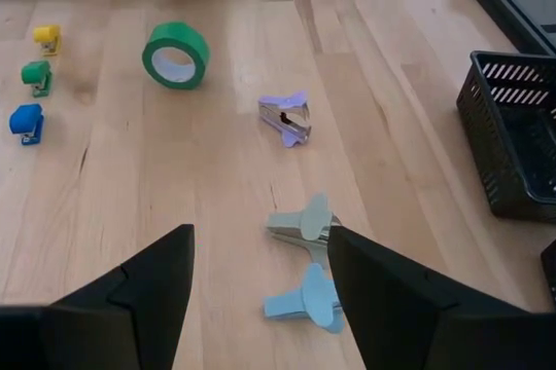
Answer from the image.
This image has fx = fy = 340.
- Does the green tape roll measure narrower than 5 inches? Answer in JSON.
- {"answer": true}
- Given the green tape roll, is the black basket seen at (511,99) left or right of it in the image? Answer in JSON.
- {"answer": "right"}
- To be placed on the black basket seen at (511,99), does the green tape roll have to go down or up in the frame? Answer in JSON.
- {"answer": "down"}
